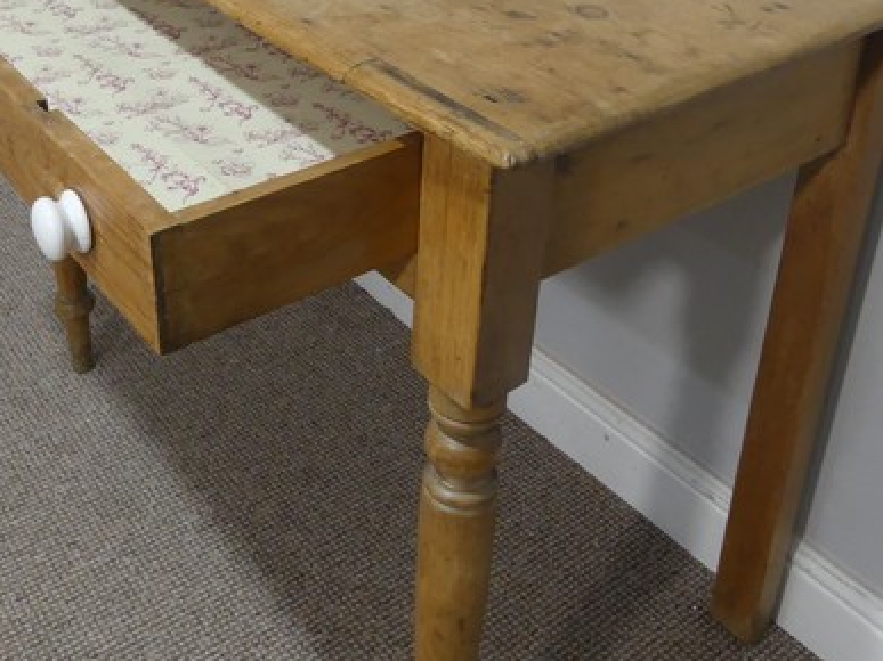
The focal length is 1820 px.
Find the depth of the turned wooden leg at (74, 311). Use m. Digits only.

2.83

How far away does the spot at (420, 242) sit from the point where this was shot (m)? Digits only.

1.77

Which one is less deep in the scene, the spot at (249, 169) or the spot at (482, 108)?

spot at (482, 108)

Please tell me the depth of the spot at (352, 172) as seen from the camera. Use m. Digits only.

1.73

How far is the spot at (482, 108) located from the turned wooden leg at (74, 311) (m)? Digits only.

1.31

